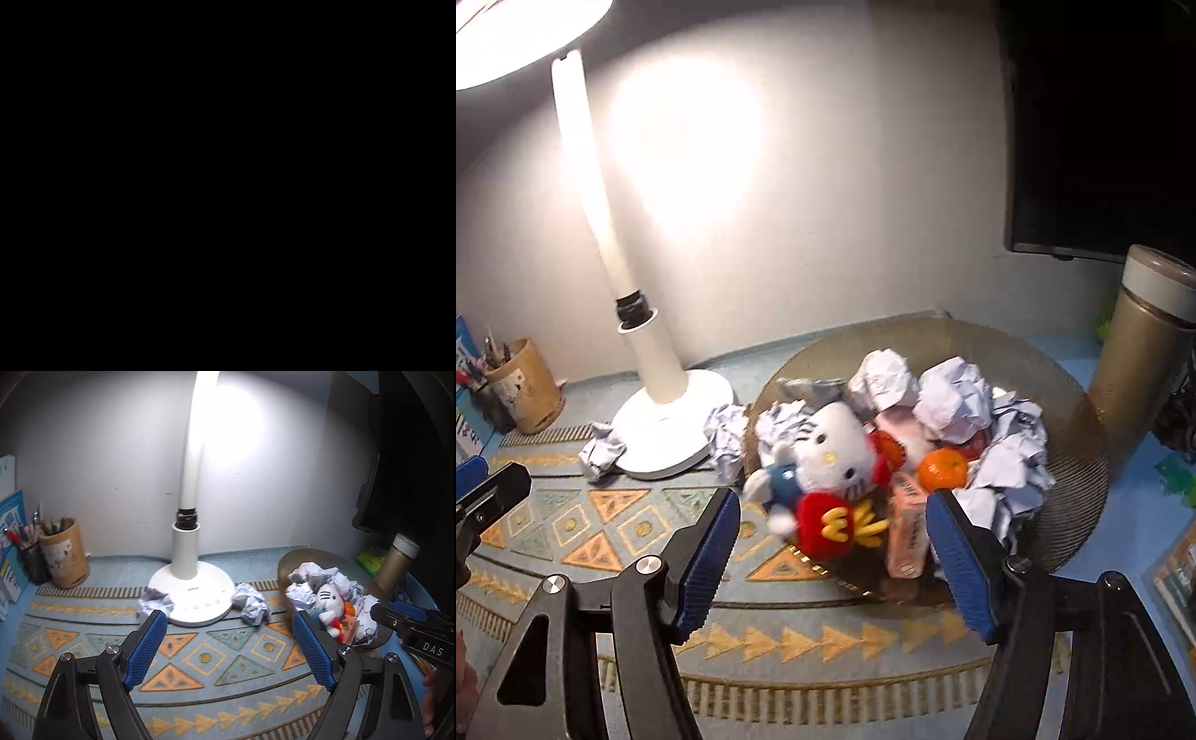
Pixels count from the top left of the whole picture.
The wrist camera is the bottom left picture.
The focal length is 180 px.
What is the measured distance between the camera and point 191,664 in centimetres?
21.6

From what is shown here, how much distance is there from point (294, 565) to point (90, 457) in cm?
46.4

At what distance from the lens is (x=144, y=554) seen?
1.237 feet

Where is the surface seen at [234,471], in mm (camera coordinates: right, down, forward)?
(15, -161, 327)

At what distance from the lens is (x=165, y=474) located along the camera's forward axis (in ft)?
0.98

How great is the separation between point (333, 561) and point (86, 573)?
0.56 meters

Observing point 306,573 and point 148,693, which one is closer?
point 148,693

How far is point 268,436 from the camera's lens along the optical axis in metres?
0.30

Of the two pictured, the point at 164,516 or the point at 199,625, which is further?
the point at 164,516

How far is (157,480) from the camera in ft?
0.99

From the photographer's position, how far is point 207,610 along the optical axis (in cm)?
28.4

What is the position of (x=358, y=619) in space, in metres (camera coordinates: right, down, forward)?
(0.215, 0.102, 0.233)

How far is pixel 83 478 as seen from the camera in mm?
252

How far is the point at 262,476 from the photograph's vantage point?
0.34m

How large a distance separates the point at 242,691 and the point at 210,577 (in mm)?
215

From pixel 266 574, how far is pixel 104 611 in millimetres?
342

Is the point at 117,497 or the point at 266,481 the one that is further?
the point at 266,481
